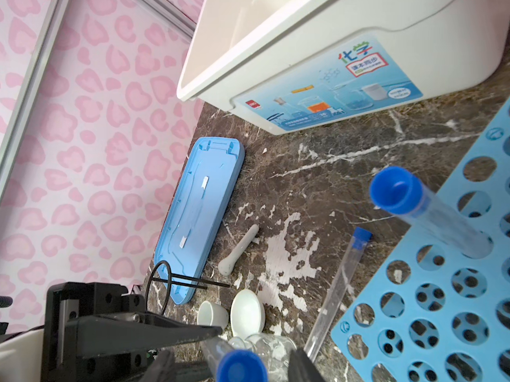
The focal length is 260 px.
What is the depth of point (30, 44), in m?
0.61
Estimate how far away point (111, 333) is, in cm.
15.1
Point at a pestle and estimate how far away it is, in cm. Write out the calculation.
Position in the image: (240, 248)
Edge pixels: (220, 274), (253, 224)
Apparent span = sqrt((253 - 220)**2 + (274 - 224)**2) = 60 px
True span ~ 9.4 cm
Depth = focal length * true span / apparent span = 260 * 9.4 / 60 = 40.7 cm
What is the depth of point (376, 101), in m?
0.27
